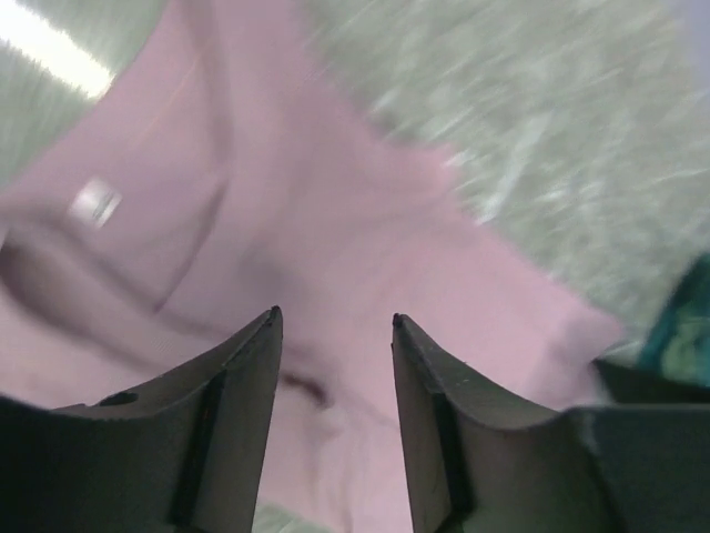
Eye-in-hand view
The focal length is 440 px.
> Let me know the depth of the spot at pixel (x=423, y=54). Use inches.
Somewhere near 10.3 in.
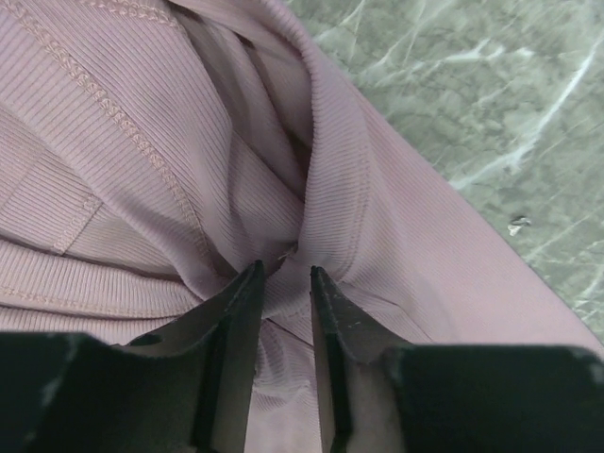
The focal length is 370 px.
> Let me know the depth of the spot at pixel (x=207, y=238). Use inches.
Somewhere near 5.5 in.
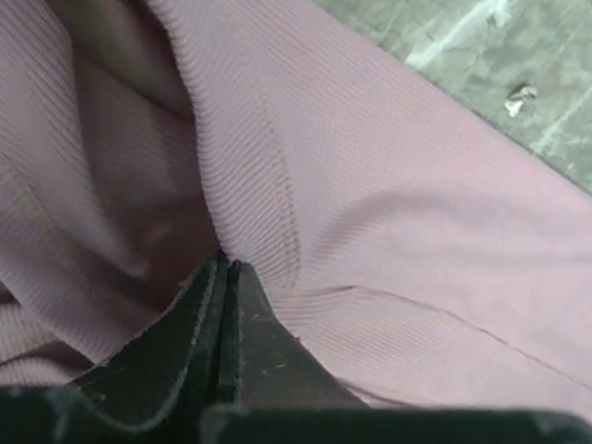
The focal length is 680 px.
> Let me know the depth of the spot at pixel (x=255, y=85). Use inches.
Somewhere near 6.3 in.
